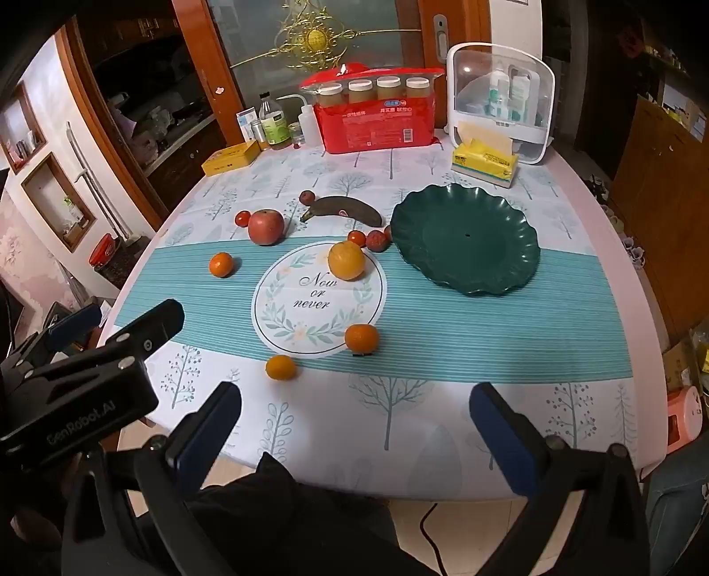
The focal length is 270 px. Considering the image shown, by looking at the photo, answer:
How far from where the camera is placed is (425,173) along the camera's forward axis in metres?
0.519

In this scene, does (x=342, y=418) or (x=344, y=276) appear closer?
(x=342, y=418)

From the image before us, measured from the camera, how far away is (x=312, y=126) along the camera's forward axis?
63.3 centimetres

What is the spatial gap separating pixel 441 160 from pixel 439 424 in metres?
0.555

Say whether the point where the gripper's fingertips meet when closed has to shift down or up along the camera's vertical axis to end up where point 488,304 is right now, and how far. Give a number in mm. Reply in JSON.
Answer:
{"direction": "up", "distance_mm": 37}

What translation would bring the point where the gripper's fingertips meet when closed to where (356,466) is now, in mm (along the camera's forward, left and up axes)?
(125, 1, -138)

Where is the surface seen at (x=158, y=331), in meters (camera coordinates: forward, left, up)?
(0.102, 0.092, -0.013)

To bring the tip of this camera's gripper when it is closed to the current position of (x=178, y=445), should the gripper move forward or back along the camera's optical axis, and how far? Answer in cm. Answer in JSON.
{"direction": "back", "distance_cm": 6.3}

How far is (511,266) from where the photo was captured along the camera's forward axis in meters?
0.345

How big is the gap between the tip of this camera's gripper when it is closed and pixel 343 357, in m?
0.200

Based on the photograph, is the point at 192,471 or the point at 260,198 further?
the point at 260,198

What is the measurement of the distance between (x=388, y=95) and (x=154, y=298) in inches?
26.60

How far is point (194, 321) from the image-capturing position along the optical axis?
1.303 feet

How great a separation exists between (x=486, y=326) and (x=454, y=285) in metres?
0.068

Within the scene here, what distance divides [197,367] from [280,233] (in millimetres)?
263

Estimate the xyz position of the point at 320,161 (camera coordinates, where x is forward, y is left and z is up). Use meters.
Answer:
(0.615, 0.090, 0.363)

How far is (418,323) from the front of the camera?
33.6cm

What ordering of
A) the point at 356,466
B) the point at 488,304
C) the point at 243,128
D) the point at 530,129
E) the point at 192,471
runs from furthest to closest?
the point at 243,128 > the point at 530,129 > the point at 488,304 > the point at 356,466 > the point at 192,471

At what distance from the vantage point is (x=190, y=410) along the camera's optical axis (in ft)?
1.029

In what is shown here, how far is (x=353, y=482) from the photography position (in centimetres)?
24.5

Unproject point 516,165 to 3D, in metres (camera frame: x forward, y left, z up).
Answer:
(0.461, -0.354, 0.308)

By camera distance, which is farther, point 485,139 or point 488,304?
point 485,139

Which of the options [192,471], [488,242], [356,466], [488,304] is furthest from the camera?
[488,242]

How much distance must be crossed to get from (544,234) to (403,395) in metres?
0.373

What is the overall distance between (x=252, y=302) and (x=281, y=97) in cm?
58.9

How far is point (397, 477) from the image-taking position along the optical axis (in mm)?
241

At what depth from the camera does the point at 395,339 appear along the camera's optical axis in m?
0.329
